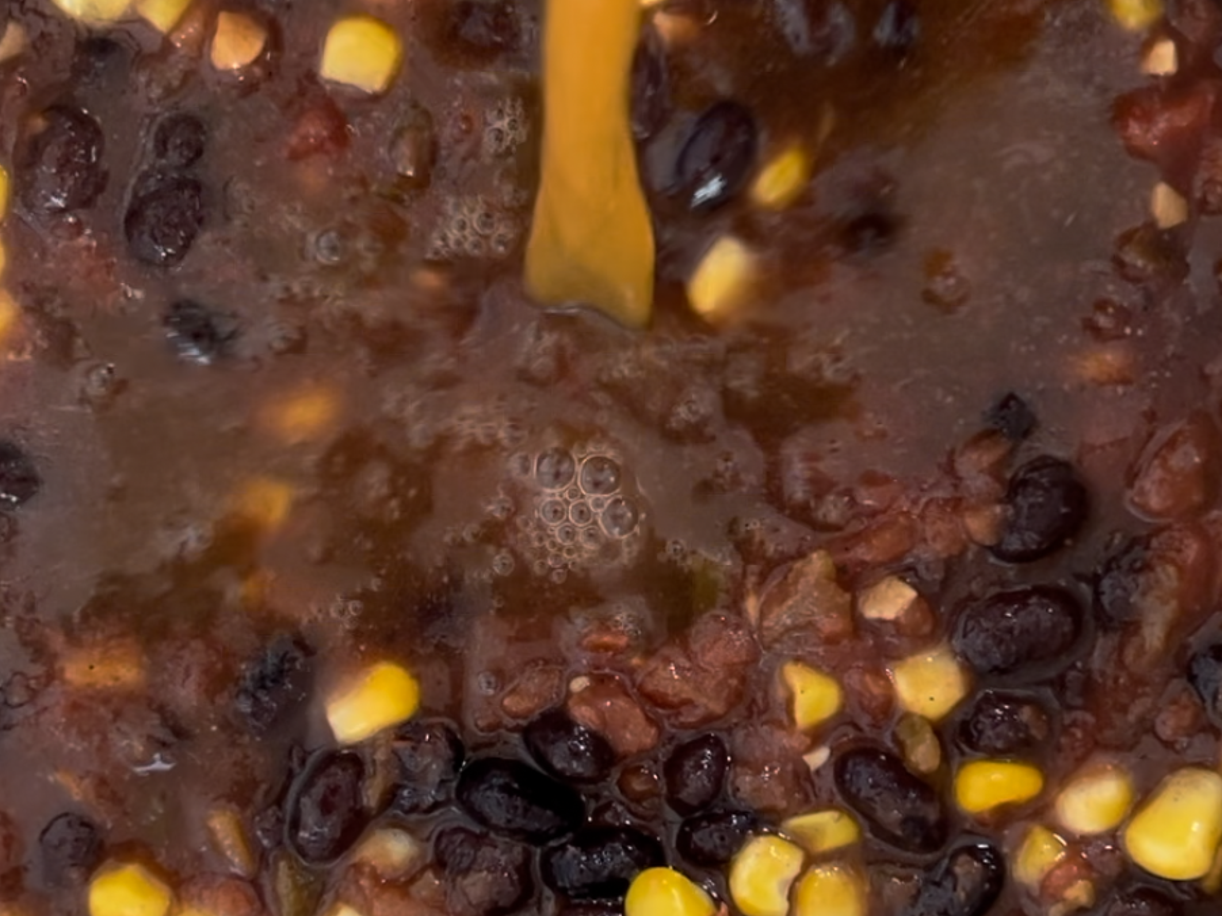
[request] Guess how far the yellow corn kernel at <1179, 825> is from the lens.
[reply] The yellow corn kernel at <1179, 825> sits about 10.2 in away.
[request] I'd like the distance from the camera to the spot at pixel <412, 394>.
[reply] Depth: 10.8 in.
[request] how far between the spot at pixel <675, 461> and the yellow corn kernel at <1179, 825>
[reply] Around 2.2 in, point to point.
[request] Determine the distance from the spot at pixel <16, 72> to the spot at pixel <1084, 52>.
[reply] Around 3.8 in.
